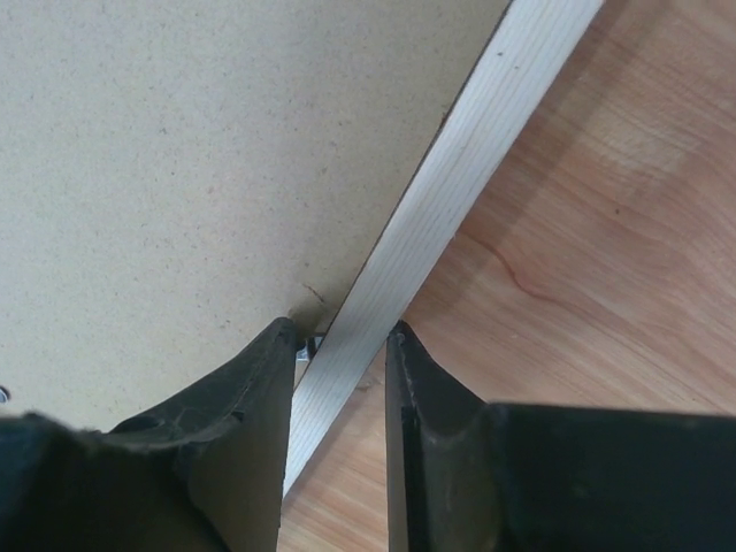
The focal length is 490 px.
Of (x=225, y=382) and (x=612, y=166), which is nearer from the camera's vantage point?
(x=225, y=382)

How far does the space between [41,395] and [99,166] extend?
0.107m

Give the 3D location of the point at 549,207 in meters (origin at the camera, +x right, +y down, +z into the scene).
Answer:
(0.047, -0.018, 0.131)

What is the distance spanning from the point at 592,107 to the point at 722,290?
0.061 meters

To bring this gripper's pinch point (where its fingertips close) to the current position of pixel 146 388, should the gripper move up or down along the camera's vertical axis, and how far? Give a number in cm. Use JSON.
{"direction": "down", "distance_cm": 2.4}

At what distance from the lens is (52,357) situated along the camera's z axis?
7.03 inches

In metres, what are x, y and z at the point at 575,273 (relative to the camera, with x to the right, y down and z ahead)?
(0.057, -0.001, 0.138)

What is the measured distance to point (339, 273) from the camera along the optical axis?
0.142 metres

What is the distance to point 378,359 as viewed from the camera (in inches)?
6.26

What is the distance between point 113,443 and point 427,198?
94 mm

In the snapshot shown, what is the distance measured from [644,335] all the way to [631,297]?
13mm

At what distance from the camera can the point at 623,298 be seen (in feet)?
0.455

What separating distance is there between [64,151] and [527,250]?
0.135m

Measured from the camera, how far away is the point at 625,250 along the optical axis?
0.435ft

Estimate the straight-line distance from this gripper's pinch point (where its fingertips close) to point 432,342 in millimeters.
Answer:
32

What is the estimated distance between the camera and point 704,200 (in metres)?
0.123

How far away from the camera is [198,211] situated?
5.53 inches

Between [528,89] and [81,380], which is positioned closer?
[528,89]

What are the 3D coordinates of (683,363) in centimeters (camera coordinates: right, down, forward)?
(9.1, 2.5, 14.4)

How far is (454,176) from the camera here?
119 millimetres

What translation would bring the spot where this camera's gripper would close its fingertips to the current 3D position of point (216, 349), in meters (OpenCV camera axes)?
(-0.040, 0.007, 0.014)

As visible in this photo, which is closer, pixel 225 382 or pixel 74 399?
pixel 225 382

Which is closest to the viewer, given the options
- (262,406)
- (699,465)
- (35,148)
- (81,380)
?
(699,465)

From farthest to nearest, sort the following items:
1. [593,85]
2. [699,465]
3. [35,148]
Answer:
1. [35,148]
2. [593,85]
3. [699,465]

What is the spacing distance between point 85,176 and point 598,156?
141 mm

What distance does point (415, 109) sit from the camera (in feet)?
0.388

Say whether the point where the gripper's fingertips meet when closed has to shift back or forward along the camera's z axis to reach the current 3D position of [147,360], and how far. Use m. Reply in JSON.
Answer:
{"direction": "forward", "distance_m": 0.022}
